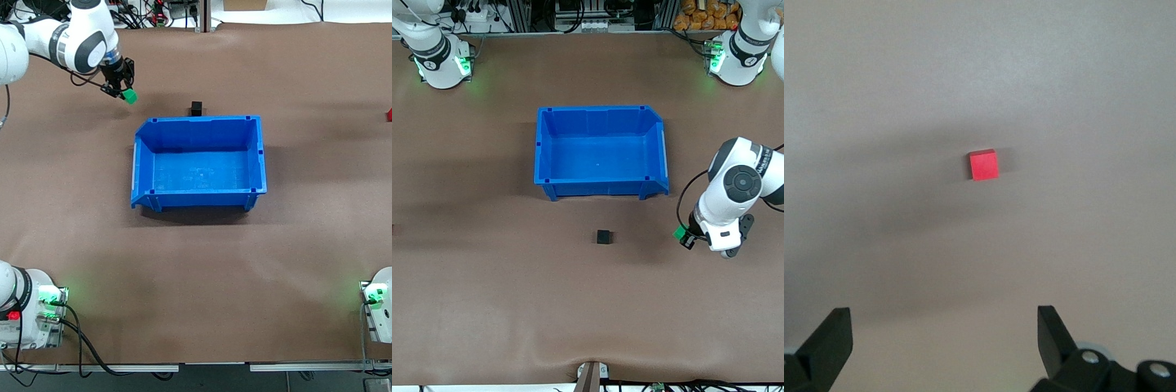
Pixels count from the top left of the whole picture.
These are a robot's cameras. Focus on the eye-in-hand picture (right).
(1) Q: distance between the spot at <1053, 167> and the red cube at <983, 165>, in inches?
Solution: 4.3 inches
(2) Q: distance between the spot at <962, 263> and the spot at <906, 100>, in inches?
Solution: 10.3 inches
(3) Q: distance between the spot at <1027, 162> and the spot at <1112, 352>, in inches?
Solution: 15.0 inches
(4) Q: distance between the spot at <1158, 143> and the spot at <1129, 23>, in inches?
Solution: 6.7 inches
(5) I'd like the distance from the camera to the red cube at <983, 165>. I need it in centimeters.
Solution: 43.1 centimeters
